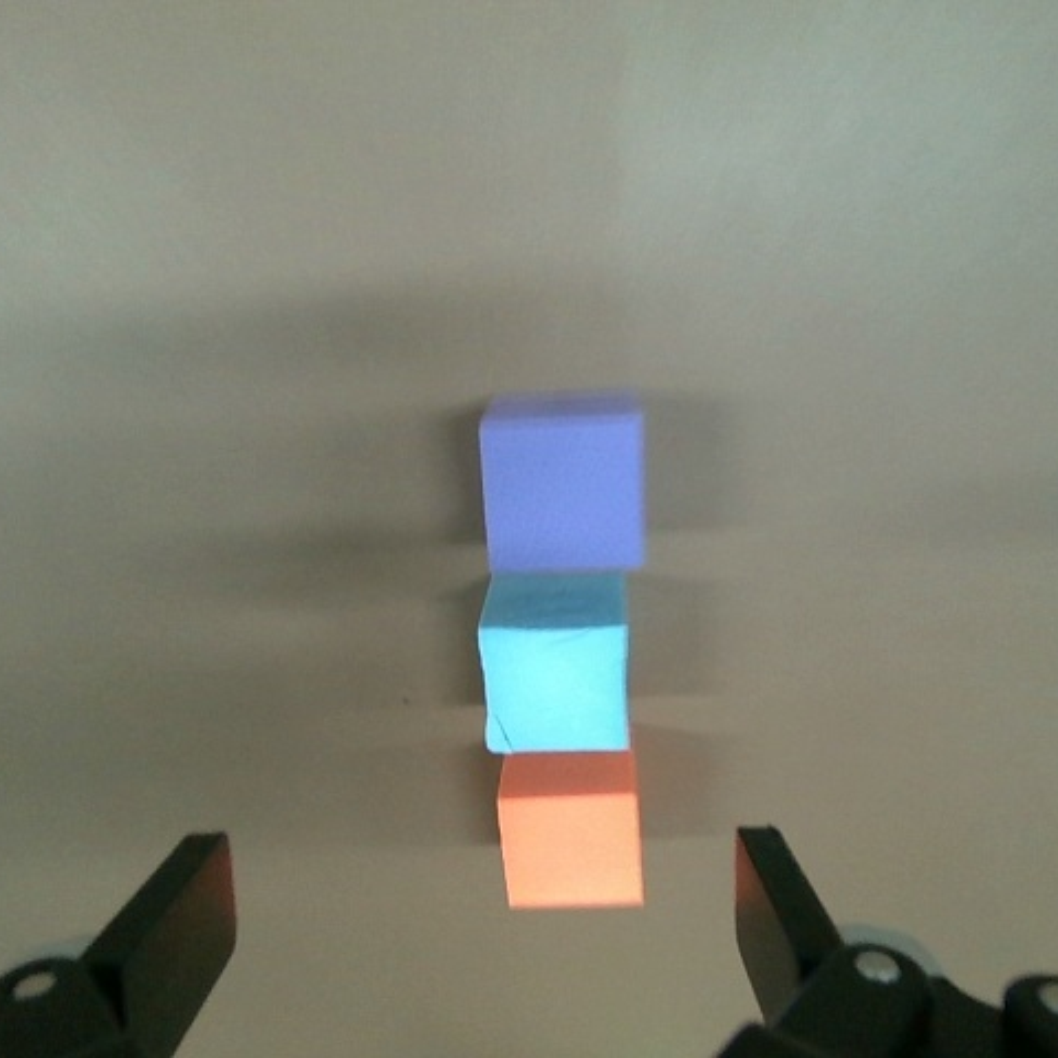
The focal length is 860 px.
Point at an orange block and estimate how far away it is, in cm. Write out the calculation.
Location: (574, 827)
Opposite edges: (499, 833), (640, 830)
Span in the image = √((640 - 499)² + (833 - 830)²) = 141 px
Physical span ≈ 6.3 cm
Distance = focal length · physical span / span in the image = 860 · 6.3 / 141 = 38.4 cm
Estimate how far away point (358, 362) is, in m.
0.367
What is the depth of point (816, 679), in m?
0.410
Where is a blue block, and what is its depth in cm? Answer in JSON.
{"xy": [556, 657], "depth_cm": 34.9}
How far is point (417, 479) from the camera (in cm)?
38.4
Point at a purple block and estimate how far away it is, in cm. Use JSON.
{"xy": [563, 483], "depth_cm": 32.1}
